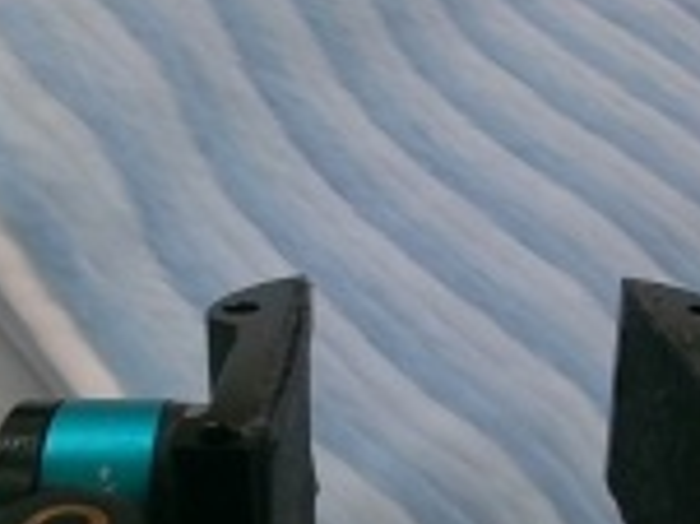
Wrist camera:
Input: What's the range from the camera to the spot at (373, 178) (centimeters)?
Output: 20.0 cm
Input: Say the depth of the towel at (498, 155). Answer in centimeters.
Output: 21.1 cm
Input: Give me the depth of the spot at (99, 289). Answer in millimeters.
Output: 170 mm
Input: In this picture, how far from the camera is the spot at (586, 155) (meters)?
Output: 0.215 m
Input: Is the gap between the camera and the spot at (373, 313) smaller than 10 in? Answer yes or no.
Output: Yes
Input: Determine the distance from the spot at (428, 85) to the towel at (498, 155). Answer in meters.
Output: 0.024 m
